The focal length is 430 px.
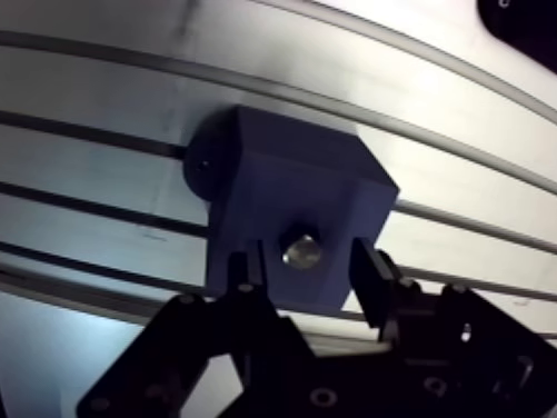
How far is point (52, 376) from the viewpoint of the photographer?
1.032ft

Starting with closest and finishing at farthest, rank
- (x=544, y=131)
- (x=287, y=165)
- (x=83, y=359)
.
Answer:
(x=287, y=165) → (x=544, y=131) → (x=83, y=359)

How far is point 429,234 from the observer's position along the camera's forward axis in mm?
295

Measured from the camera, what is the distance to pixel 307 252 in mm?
190

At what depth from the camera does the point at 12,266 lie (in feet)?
0.886

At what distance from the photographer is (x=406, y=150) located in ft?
0.854

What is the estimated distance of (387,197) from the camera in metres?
0.191

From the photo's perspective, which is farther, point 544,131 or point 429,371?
point 544,131

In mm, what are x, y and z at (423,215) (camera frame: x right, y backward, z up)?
(103, -292, -4)

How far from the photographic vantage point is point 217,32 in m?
0.212

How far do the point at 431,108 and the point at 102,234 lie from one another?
22.6 cm

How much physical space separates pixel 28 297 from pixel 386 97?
281 mm

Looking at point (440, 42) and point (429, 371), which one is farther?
point (440, 42)

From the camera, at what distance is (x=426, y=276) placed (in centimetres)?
32.0

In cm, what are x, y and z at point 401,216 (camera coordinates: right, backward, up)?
(8.5, -28.4, -0.5)

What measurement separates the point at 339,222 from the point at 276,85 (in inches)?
3.61

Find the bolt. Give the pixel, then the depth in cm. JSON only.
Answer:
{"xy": [301, 249], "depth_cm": 18.8}

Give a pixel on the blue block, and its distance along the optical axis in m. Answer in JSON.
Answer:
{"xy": [287, 189], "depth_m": 0.181}

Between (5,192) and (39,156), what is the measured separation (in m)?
0.042
